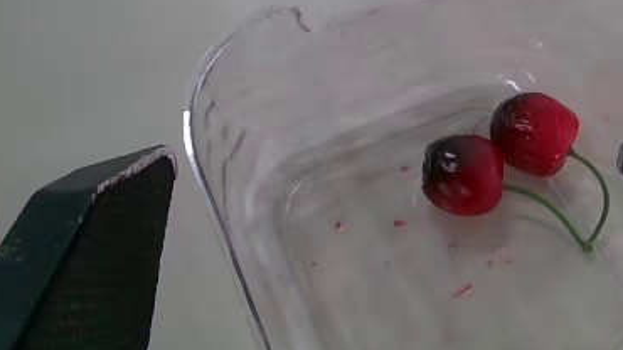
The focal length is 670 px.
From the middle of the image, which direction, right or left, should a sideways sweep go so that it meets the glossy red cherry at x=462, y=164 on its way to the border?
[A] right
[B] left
A
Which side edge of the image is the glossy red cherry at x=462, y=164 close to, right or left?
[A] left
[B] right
B
